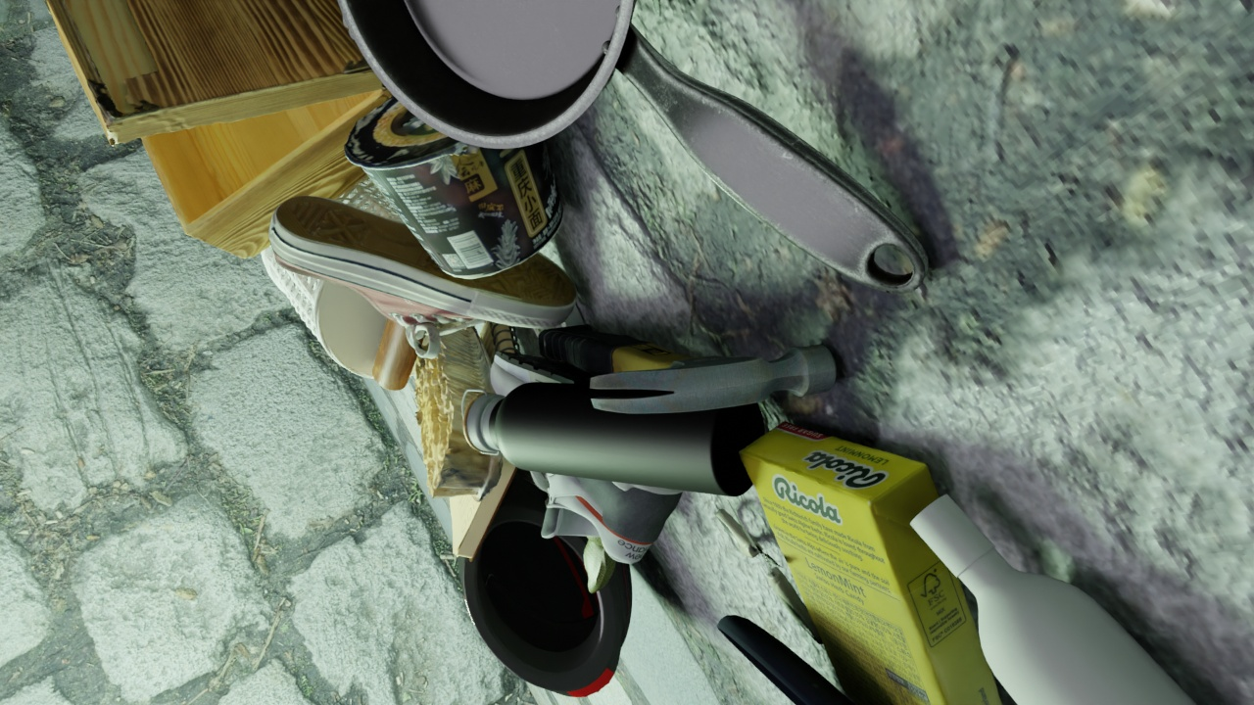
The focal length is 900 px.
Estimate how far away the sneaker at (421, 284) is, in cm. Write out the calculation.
Edge pixels: (268, 235), (570, 315)
Actual span across the view ≈ 24.9 cm
Span in the image = √((570 - 268)² + (315 - 235)²) = 312 px
Distance from the camera = focal length × actual span / span in the image = 900 × 24.9 / 312 = 71.8 cm
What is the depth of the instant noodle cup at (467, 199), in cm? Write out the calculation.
Edge pixels: (389, 98), (527, 260)
Actual span across the view ≈ 15.1 cm
Span in the image = √((527 - 389)² + (260 - 98)²) = 213 px
Distance from the camera = focal length × actual span / span in the image = 900 × 15.1 / 213 = 63.8 cm
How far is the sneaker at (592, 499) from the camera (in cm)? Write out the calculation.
Edge pixels: (491, 367), (658, 538)
Actual span across the view ≈ 18.4 cm
Span in the image = √((658 - 491)² + (538 - 367)²) = 239 px
Distance from the camera = focal length × actual span / span in the image = 900 × 18.4 / 239 = 69.3 cm
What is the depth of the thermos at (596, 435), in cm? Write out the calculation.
Edge pixels: (470, 404), (759, 437)
Actual span across the view ≈ 19.0 cm
Span in the image = √((759 - 470)² + (437 - 404)²) = 291 px
Distance from the camera = focal length × actual span / span in the image = 900 × 19.0 / 291 = 58.8 cm
